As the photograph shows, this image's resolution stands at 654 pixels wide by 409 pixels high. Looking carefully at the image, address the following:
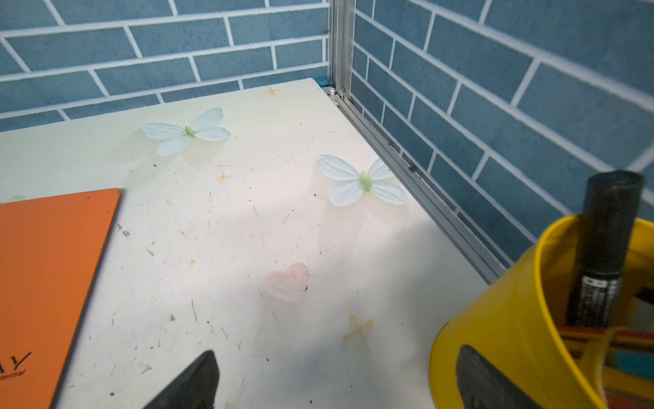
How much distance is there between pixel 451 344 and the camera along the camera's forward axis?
0.482ft

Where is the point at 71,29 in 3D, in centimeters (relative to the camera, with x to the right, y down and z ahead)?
(-31.2, -19.9, 32.2)

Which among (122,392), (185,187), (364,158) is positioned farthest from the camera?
(364,158)

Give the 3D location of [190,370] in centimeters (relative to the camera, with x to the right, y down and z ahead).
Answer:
(-4.4, 5.1, 8.0)

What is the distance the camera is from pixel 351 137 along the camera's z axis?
0.35 m

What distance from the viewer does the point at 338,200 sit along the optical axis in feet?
0.89

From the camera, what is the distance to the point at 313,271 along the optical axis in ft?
0.71

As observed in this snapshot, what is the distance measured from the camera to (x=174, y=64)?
387 millimetres

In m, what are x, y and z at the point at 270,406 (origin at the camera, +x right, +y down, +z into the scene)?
(-0.036, 0.121, 0.155)

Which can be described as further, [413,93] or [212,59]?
[212,59]

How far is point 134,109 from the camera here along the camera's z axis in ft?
1.23

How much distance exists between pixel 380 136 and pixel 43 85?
47.6 cm

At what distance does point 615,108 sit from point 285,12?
1.355 ft

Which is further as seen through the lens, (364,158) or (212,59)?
(212,59)

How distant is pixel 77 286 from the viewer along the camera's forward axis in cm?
20.3

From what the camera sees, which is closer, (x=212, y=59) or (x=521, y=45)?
(x=521, y=45)

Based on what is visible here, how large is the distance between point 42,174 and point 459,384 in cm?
42.6

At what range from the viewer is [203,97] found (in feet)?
1.32

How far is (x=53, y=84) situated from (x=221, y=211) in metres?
0.31

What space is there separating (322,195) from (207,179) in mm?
132

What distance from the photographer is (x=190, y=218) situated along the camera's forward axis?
25.1 centimetres

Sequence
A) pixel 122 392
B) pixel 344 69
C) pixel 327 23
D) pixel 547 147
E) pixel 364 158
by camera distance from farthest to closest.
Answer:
1. pixel 344 69
2. pixel 327 23
3. pixel 364 158
4. pixel 547 147
5. pixel 122 392

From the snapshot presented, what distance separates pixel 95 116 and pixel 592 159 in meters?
0.56
